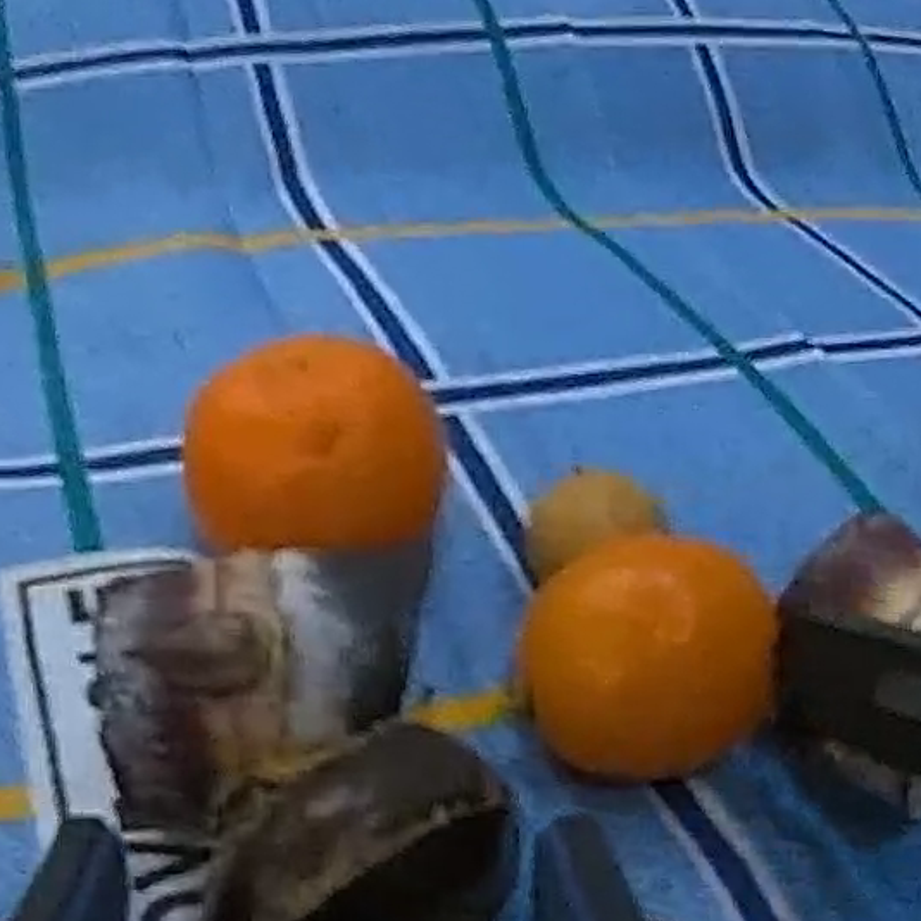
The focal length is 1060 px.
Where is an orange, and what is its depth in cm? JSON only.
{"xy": [314, 438], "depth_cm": 17.0}
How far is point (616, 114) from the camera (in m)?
0.313
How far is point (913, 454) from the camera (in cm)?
21.4
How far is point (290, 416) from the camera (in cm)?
17.2
